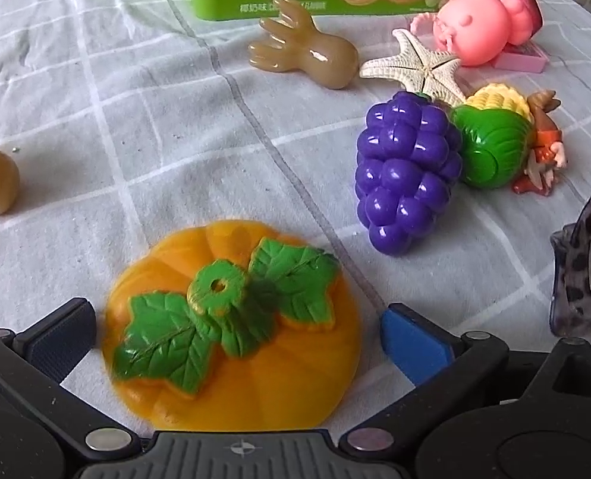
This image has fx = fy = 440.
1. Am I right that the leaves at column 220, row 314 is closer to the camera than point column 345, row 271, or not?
yes
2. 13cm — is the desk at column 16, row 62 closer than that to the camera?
no
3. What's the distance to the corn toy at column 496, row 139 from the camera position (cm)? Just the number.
17.6
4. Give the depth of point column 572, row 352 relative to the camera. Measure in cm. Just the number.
9.0
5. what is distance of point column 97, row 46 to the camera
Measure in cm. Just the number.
23.5
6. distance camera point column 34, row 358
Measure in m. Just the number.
0.091
